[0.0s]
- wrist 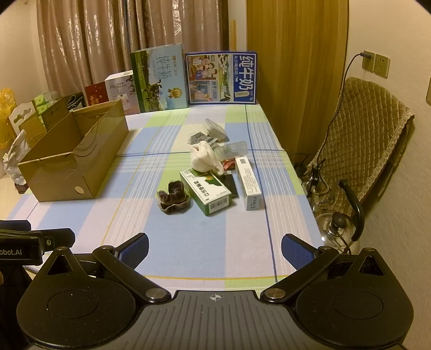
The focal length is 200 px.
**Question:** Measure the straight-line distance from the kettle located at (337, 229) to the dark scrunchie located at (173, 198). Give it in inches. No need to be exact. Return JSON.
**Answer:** {"estimate_in": 17}

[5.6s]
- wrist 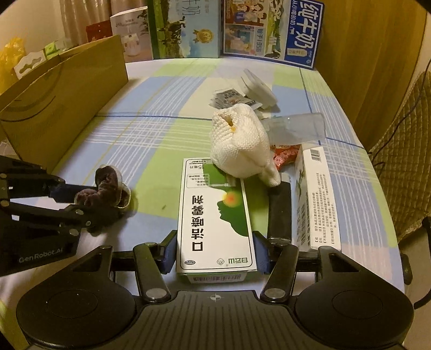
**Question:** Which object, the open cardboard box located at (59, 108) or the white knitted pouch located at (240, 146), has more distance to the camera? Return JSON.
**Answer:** {"estimate": "open cardboard box"}

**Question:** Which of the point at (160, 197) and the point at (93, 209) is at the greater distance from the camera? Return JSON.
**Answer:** {"estimate": "point at (160, 197)"}

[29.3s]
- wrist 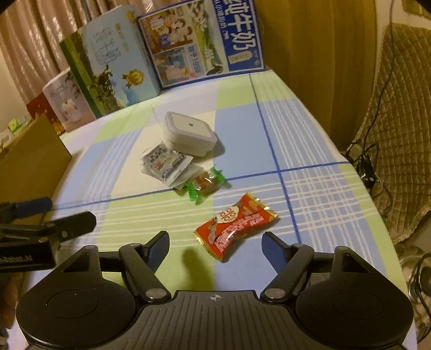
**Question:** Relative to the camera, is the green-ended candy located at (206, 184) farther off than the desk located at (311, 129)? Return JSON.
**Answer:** {"estimate": false}

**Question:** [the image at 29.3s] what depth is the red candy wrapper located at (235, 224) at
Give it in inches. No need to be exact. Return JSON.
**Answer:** {"estimate_in": 7}

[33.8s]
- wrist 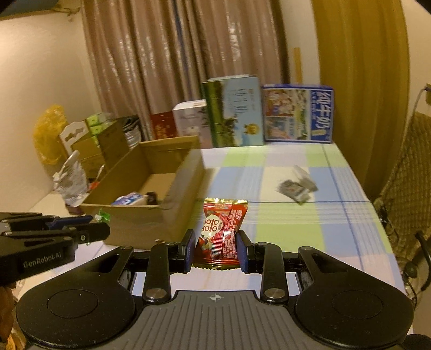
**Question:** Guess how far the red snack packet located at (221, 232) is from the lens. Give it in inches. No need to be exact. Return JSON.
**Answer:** {"estimate_in": 5}

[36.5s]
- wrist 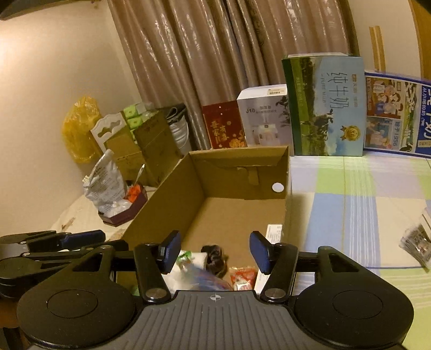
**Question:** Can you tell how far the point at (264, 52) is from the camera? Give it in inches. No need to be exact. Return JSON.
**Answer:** {"estimate_in": 46}

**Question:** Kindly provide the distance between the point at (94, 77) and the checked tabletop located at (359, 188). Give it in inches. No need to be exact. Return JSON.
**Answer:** {"estimate_in": 75}

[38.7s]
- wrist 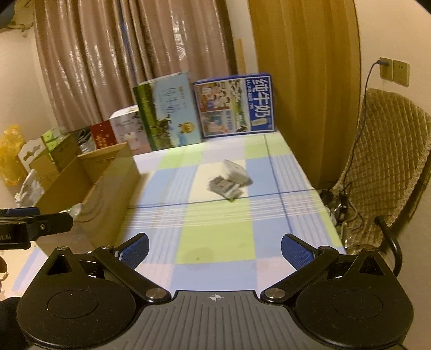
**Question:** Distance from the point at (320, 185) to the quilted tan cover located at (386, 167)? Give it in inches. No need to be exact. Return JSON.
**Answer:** {"estimate_in": 18}

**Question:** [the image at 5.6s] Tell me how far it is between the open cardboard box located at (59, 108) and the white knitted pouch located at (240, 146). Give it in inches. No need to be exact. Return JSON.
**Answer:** {"estimate_in": 11}

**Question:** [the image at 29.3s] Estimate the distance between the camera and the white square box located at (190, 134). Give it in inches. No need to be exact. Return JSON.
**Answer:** {"estimate_in": 9}

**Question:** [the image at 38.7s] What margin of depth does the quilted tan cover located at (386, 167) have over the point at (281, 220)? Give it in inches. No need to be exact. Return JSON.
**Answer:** {"estimate_in": 6}

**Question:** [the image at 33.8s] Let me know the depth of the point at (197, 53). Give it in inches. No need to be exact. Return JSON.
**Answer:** {"estimate_in": 55}

